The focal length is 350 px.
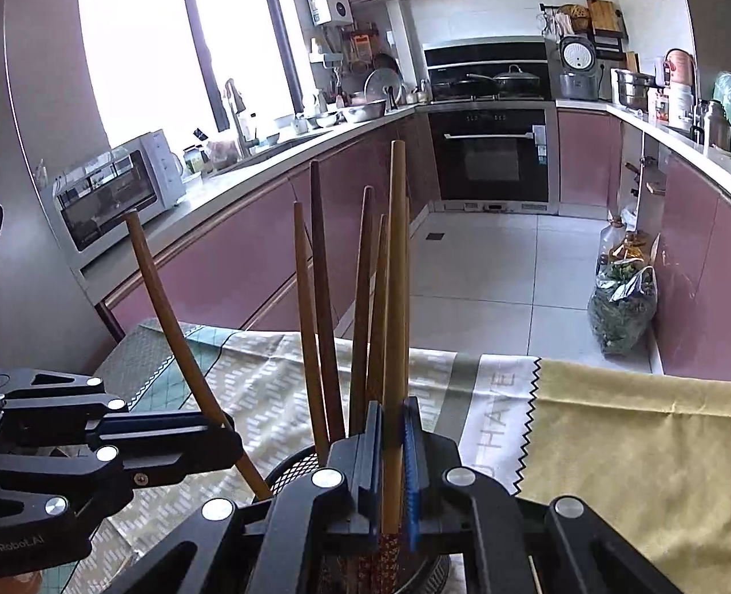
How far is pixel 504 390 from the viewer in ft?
0.859

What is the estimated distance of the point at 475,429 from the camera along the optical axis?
0.809 ft

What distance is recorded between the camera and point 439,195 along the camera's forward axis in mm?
2377

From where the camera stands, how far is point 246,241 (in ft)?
3.212

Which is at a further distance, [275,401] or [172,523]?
[275,401]

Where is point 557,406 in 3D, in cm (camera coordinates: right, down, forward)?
(14.9, 8.3, 23.4)

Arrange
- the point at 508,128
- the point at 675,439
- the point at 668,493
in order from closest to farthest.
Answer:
the point at 668,493 → the point at 675,439 → the point at 508,128

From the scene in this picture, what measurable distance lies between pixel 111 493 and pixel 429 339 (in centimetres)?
139.2

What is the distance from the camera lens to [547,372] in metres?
0.258

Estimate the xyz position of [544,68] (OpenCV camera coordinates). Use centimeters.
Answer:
(117.0, -160.1, 179.5)

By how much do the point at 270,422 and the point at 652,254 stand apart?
147.2cm

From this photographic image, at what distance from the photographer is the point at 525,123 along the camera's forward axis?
1813 mm

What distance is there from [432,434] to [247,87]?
2.216 metres

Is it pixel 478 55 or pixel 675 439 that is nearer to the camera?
pixel 675 439

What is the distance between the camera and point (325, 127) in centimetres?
181.5

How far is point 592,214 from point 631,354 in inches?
50.46

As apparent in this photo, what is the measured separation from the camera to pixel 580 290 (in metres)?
1.428

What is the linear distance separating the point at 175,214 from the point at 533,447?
94.9 centimetres

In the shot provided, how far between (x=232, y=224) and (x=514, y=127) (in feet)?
5.922

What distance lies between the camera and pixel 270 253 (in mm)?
1074

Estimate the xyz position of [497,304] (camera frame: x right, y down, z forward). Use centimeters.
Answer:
(58.7, 2.8, 149.4)

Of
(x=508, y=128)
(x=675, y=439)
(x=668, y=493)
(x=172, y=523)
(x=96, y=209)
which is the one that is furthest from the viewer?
(x=508, y=128)

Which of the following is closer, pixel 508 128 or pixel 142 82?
pixel 142 82
